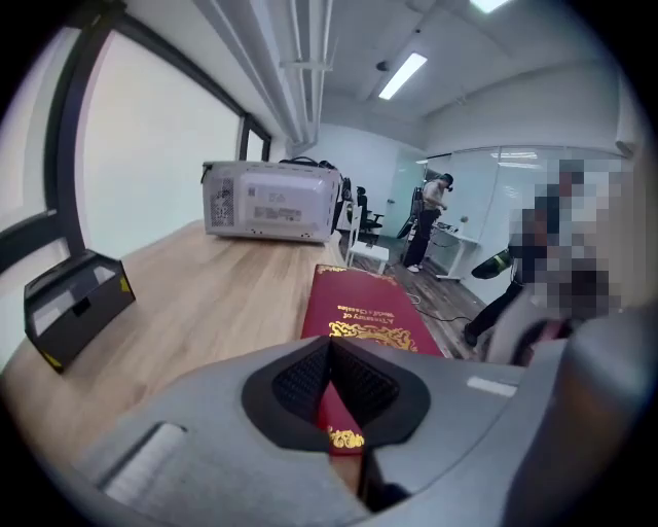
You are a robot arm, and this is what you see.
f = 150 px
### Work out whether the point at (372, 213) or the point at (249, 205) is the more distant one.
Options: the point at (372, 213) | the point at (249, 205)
the point at (372, 213)

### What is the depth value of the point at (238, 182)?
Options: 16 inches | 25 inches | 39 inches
16 inches

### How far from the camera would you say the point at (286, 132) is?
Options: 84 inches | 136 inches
84 inches

